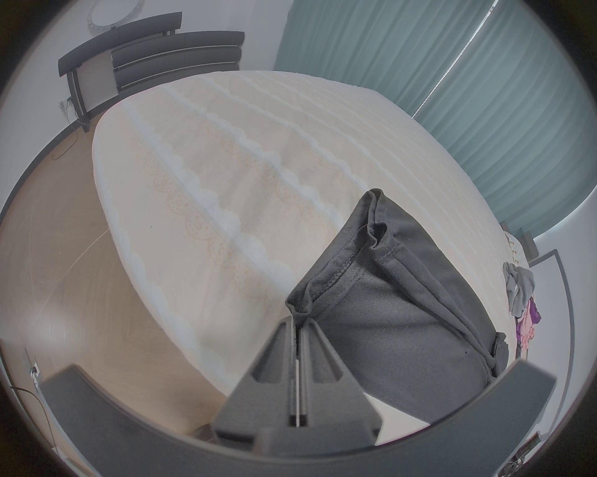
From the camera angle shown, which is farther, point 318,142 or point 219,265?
point 318,142

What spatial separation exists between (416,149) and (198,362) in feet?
2.02

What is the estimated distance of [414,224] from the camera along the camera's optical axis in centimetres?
17.6

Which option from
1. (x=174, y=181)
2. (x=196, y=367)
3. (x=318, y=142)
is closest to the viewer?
(x=196, y=367)

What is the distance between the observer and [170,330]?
0.08 metres

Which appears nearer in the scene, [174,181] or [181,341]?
[181,341]

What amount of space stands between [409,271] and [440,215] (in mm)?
197

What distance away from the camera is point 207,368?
7.9cm

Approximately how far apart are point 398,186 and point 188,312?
0.30 meters

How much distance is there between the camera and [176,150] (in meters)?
0.13

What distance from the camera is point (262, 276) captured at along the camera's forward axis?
110 millimetres

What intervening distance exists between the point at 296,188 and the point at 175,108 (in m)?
0.22

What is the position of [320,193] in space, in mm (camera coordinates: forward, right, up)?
(159, 23, 46)

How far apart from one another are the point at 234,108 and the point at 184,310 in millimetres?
258

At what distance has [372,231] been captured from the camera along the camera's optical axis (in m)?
0.15

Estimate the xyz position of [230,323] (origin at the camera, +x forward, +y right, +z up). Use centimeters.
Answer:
(9.2, -4.3, -5.4)

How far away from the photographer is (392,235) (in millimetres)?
152

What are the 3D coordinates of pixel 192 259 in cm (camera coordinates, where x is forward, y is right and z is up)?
(9.9, -7.2, -1.5)

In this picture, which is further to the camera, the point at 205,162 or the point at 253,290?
the point at 205,162

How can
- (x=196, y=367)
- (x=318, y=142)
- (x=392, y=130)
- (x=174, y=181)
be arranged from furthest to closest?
(x=392, y=130)
(x=318, y=142)
(x=174, y=181)
(x=196, y=367)

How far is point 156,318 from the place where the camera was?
0.08 m

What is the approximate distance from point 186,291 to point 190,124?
0.624 feet

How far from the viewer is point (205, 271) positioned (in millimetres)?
99
